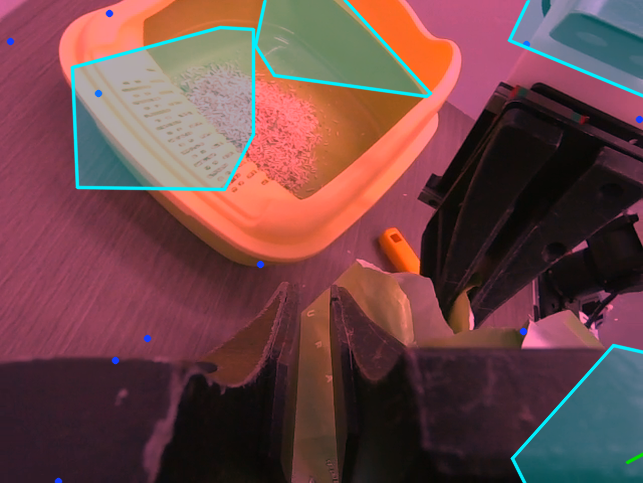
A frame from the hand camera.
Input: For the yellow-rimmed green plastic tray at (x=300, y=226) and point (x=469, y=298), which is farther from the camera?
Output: yellow-rimmed green plastic tray at (x=300, y=226)
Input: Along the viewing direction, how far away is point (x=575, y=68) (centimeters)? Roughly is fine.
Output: 15
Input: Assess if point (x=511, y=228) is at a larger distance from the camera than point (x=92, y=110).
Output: no
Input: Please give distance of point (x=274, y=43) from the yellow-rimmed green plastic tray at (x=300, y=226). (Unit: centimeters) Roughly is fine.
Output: 34
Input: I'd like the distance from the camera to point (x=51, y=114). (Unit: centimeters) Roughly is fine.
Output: 36
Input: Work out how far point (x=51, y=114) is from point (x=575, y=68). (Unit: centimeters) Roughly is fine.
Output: 41
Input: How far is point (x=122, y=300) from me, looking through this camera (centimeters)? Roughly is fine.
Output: 32
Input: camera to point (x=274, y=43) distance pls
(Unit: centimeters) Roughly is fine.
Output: 52
